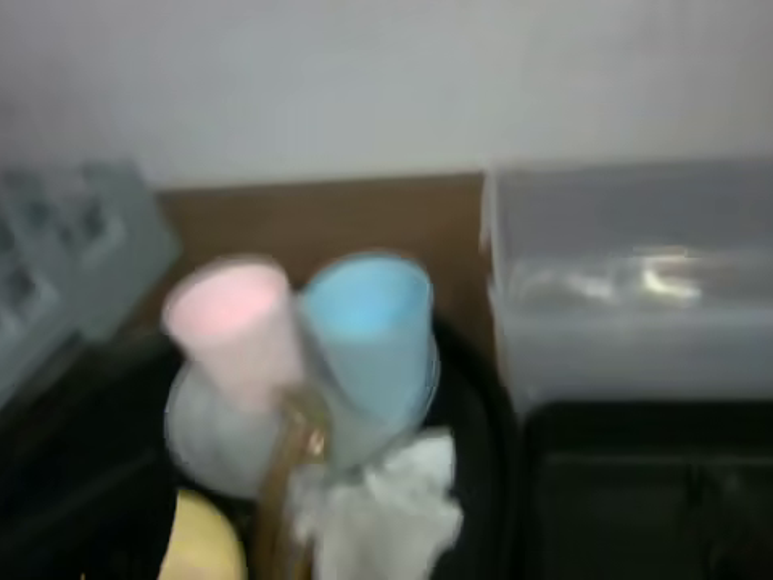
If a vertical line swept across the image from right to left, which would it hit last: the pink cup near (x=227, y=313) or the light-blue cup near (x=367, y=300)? the pink cup
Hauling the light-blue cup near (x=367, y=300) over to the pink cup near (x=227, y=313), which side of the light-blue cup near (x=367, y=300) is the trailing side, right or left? right
